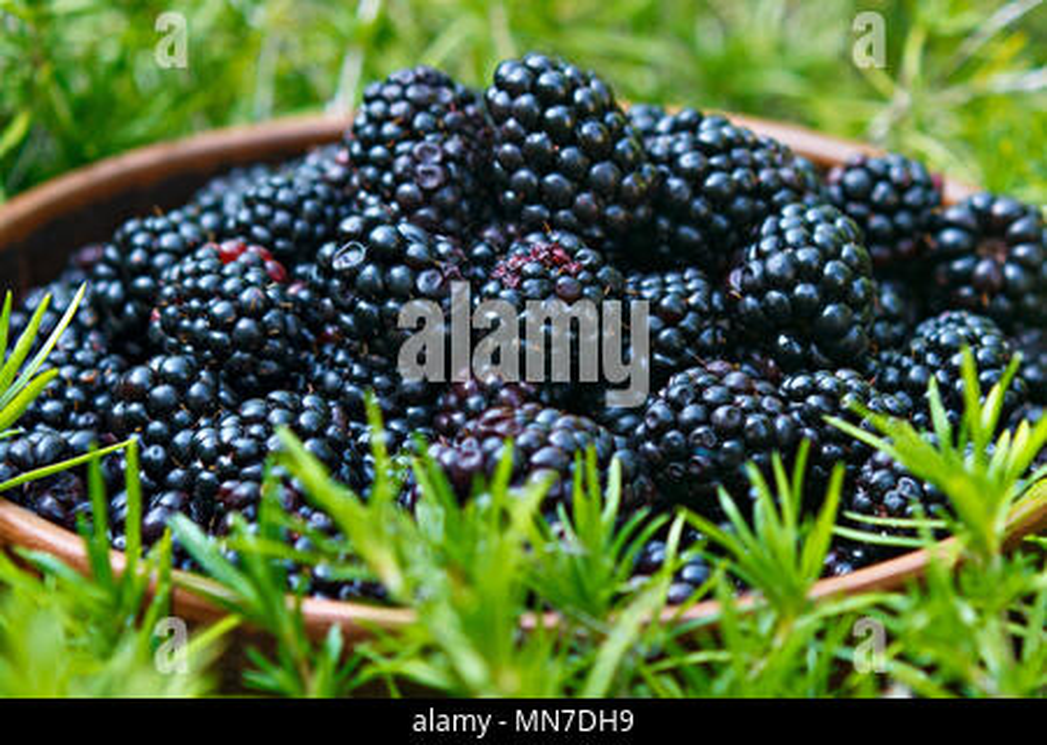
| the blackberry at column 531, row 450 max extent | 1 in |
